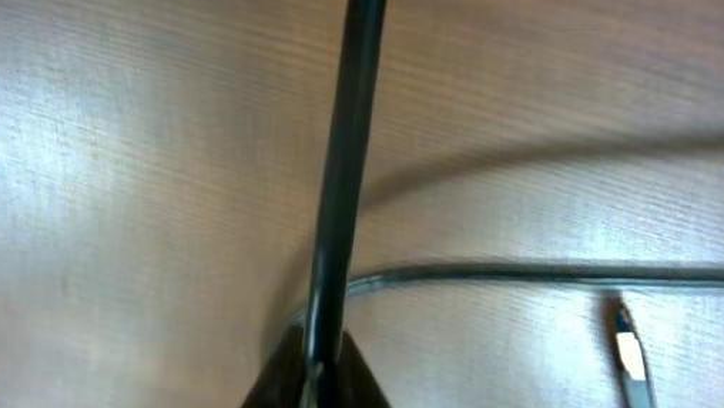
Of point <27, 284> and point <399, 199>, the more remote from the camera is point <27, 284>.
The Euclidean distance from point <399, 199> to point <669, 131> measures seven centimetres.
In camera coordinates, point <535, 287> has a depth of fourteen centimetres.
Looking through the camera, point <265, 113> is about thirteen centimetres away.
